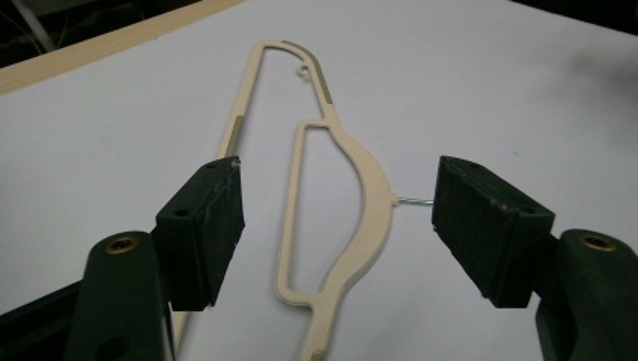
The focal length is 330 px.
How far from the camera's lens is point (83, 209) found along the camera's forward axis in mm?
216

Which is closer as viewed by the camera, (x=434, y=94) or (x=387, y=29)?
(x=434, y=94)

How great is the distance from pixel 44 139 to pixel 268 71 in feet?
0.648

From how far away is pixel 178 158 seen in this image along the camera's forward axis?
247mm

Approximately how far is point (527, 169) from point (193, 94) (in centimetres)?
28.9

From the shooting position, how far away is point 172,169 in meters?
0.241

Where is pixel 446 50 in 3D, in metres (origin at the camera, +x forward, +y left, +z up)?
(0.361, -0.143, 0.144)

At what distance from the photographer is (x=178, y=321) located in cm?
17.2

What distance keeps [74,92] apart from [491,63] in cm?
41.4

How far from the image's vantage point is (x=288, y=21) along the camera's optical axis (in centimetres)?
39.6

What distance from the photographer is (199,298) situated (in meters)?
0.074

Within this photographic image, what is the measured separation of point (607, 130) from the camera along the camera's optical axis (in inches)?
10.99

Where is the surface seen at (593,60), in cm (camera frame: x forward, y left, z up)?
(35.3, -30.2, 13.0)

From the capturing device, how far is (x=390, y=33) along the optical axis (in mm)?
382

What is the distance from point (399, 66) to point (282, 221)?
0.218m

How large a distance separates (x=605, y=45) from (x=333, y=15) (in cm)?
32.0

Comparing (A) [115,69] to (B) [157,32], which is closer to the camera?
(A) [115,69]

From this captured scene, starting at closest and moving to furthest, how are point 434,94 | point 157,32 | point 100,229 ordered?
point 100,229 < point 434,94 < point 157,32

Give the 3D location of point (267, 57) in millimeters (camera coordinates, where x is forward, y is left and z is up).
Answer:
(342, 53, 129)

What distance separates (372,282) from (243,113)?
0.585 ft

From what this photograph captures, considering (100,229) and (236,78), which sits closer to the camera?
(100,229)

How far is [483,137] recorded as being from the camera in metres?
0.269

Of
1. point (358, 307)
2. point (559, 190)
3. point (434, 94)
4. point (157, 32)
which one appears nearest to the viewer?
point (358, 307)
